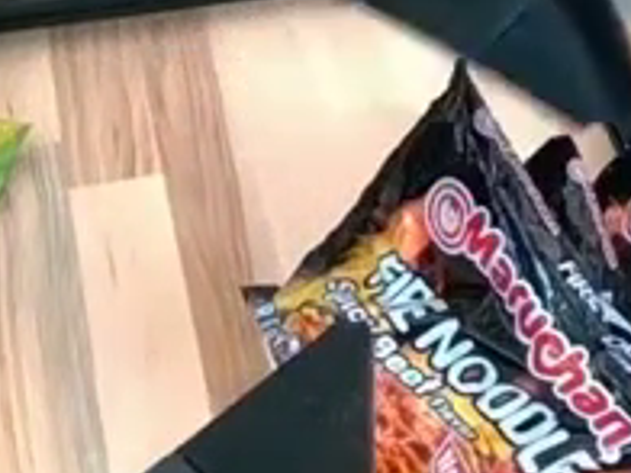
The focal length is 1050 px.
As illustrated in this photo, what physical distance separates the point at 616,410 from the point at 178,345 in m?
0.217

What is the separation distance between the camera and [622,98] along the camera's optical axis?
31.3 centimetres

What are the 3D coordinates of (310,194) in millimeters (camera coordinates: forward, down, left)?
(506, -20, 1)

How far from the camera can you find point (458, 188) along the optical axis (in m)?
0.324

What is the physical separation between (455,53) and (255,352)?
208 millimetres

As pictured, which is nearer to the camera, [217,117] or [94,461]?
[94,461]

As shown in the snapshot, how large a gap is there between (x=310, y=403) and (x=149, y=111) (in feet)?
1.498

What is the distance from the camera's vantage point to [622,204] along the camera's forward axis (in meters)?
0.421

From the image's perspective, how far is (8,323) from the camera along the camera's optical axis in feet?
1.515

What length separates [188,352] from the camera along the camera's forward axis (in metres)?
0.459

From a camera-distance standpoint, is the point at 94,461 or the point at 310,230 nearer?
the point at 94,461

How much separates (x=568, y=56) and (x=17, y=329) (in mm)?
278

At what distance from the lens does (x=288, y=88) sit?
540mm

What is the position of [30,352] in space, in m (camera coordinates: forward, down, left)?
(0.455, 0.049, 0.119)

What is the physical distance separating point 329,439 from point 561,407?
24.3 cm

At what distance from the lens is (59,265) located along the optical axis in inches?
18.82

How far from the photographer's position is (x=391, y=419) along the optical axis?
0.335 m

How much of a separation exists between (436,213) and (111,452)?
0.186 m

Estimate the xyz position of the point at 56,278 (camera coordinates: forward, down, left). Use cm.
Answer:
(47.4, 1.8, 11.3)

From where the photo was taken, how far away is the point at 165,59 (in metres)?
0.543

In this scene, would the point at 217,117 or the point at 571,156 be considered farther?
the point at 217,117
